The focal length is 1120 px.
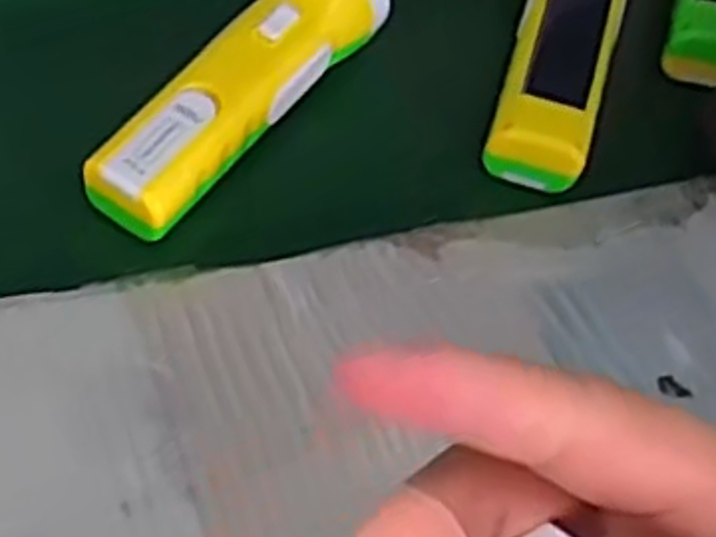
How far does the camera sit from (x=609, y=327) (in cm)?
46.9

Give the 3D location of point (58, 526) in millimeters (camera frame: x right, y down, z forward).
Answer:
(-102, 89, 369)

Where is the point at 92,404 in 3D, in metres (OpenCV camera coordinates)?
(-0.097, 0.050, 0.396)

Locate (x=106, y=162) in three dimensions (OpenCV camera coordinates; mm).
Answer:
(-101, -43, 443)

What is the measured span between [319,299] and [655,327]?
5.40 inches

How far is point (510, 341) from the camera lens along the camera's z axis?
45.3 cm

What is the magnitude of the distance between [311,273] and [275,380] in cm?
5.3

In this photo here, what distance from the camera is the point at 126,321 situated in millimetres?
421

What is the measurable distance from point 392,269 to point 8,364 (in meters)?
0.160

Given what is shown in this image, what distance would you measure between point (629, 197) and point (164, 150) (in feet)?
0.684

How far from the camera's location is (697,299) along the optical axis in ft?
1.607

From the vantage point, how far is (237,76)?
0.474 metres

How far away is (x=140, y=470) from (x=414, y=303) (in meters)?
0.131

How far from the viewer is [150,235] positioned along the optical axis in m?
0.452

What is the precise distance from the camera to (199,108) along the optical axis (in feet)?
1.507

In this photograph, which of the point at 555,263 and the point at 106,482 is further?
the point at 555,263

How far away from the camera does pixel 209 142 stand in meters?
0.456

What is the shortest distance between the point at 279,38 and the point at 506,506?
32.5 centimetres

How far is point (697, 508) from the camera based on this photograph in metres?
0.188
